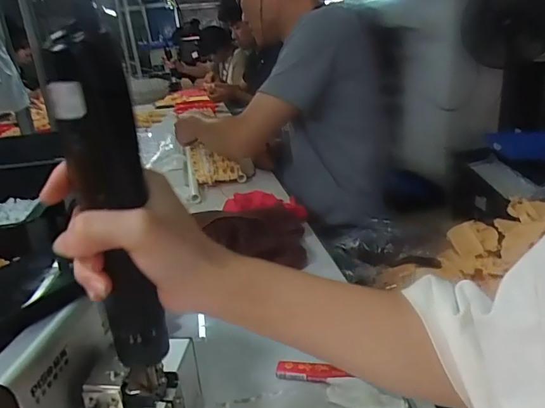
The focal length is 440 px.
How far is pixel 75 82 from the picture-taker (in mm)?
208

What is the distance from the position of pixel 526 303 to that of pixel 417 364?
94 mm

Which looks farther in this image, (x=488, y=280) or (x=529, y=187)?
(x=529, y=187)

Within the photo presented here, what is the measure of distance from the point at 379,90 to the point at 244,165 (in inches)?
16.09

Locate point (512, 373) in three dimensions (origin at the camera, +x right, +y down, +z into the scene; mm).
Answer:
(126, 89, 230)

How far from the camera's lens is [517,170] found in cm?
201.6

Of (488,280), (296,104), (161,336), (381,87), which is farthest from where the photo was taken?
(381,87)

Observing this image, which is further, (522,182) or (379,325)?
(522,182)

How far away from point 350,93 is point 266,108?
235mm

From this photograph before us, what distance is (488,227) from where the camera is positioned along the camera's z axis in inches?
33.58

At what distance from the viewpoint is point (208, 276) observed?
0.824 feet

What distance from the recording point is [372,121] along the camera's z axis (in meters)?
1.153

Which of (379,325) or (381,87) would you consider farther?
(381,87)

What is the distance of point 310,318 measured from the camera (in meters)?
0.274

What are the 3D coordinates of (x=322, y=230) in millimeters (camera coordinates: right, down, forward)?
(112, 58, 969)

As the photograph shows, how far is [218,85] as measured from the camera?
1.995 metres

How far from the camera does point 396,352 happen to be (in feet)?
0.950

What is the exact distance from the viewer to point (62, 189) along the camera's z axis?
251 millimetres

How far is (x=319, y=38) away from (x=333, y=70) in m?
0.102

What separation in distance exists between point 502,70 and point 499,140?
48.1 centimetres

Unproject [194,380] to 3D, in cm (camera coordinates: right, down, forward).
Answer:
(-6.5, 14.8, 36.6)

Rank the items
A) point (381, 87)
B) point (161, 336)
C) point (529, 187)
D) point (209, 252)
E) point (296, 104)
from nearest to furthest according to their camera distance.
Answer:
point (209, 252), point (161, 336), point (296, 104), point (381, 87), point (529, 187)

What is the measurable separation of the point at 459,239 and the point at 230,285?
704 millimetres
